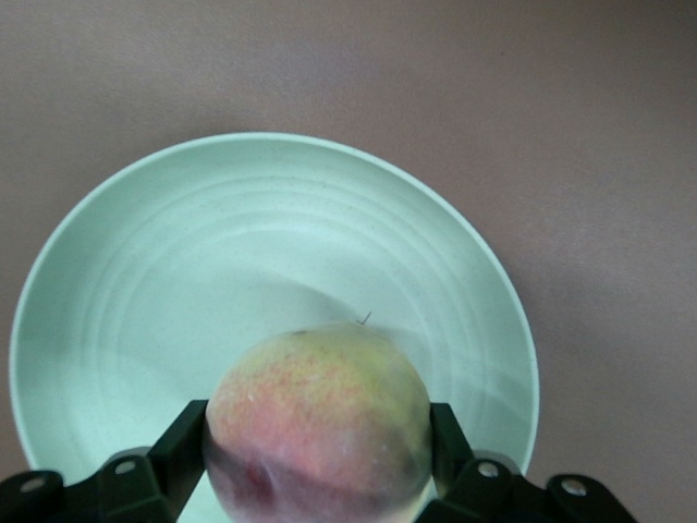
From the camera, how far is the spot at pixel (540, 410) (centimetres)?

About 20.1 cm.

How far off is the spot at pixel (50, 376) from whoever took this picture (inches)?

About 7.5 in.

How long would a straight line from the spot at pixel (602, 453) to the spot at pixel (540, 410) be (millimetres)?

About 38 mm.

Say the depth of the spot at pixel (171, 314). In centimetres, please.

About 19.5 cm.

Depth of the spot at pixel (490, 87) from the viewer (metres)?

About 0.178 m.

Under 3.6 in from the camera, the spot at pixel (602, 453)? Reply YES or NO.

NO.

